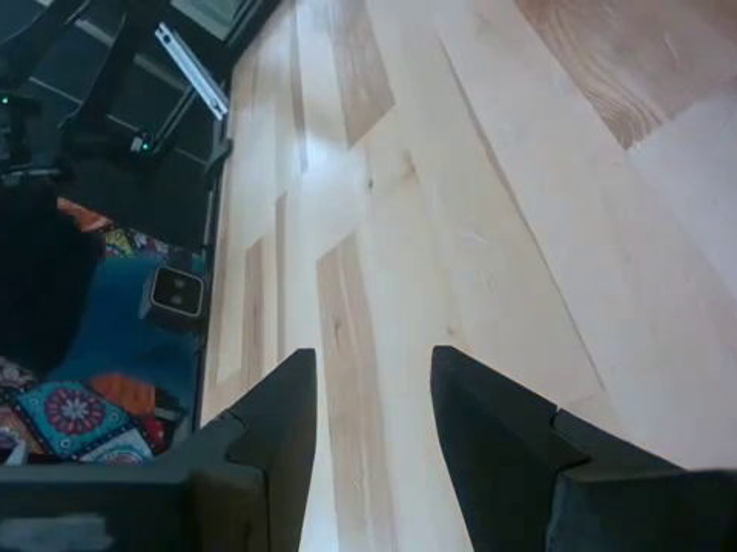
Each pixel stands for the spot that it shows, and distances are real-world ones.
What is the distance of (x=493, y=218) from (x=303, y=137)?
0.237 metres

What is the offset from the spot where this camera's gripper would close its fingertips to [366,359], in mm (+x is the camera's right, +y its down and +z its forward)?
(-4, 23, 144)

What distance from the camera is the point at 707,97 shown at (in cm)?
17.9

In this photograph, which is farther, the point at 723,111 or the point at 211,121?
the point at 211,121

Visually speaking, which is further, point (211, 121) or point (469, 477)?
point (211, 121)

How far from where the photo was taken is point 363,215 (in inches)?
12.03

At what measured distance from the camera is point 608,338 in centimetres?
17.1

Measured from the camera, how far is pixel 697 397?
14.6cm

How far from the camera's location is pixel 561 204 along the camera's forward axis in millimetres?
205

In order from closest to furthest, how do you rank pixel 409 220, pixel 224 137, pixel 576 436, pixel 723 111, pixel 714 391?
pixel 576 436, pixel 714 391, pixel 723 111, pixel 409 220, pixel 224 137

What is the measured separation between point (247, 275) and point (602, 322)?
0.281m

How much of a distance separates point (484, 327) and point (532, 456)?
14.5 centimetres

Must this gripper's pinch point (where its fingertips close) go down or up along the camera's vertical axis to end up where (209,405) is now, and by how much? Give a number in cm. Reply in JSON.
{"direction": "down", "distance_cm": 7.6}

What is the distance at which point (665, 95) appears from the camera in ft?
0.626

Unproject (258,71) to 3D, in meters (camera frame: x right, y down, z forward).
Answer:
(-0.133, -0.246, 0.590)

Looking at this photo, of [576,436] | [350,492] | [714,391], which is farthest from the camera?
[350,492]

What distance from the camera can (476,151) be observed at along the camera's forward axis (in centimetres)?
25.4

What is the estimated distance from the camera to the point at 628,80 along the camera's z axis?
205mm

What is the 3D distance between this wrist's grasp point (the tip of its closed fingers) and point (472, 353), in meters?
0.107

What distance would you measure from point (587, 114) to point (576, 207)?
0.044 meters

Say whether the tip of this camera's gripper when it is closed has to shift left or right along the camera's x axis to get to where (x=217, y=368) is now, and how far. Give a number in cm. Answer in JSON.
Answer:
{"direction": "left", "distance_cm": 11.7}

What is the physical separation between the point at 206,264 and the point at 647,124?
37.9 centimetres

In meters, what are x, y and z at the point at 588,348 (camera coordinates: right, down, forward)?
(0.074, 0.025, 0.174)

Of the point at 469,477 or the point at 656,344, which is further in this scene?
the point at 656,344

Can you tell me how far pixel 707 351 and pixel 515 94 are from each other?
0.151 meters

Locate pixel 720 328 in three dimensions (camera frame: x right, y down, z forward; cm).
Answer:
(10.0, 1.5, 14.9)

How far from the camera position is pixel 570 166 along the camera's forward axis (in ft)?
0.686
